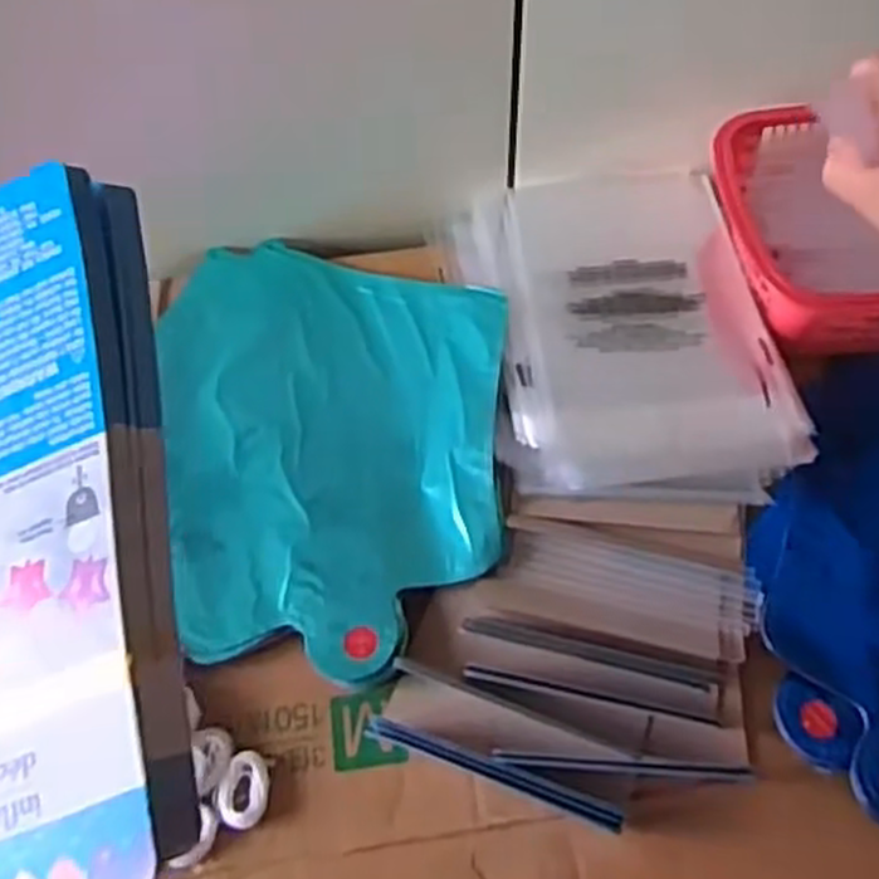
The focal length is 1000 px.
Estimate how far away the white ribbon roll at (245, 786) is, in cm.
44.2
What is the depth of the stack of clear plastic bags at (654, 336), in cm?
55.3
